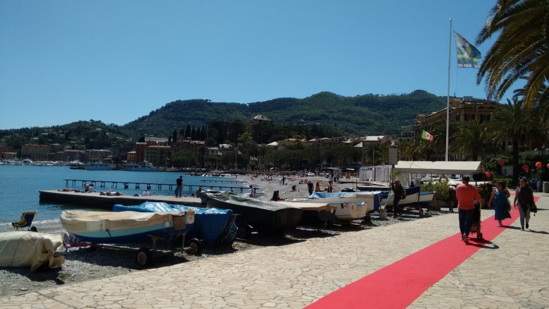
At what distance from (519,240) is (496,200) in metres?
2.85

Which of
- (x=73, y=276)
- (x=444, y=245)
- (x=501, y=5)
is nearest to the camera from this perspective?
(x=73, y=276)

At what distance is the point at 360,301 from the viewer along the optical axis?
572 cm

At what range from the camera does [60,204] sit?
37875mm

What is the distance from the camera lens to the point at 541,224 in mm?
14594

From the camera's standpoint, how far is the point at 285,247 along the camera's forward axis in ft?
34.5

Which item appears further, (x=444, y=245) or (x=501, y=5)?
(x=501, y=5)

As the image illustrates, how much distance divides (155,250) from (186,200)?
70.5ft

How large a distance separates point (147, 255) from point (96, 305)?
3.49 meters

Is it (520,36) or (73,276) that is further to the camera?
(520,36)

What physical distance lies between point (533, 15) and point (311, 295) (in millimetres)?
11417

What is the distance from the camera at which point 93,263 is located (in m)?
9.44

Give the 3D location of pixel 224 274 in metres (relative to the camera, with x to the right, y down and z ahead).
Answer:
(-0.87, 2.10, 7.35)

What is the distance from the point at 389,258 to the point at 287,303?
12.6 feet

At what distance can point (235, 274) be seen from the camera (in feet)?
24.0

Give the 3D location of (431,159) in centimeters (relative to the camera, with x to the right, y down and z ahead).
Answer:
(2857, 83, 7650)

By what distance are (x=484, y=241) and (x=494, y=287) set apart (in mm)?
4738

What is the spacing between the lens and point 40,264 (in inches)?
324

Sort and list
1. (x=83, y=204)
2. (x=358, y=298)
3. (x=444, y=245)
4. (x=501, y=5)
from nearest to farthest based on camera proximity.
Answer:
(x=358, y=298) → (x=444, y=245) → (x=501, y=5) → (x=83, y=204)

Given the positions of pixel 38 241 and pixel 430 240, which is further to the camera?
pixel 430 240

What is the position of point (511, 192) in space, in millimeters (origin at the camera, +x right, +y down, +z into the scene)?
(19349, 3126, 34250)

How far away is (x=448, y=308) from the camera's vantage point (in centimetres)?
543

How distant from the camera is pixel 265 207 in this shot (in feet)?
41.2
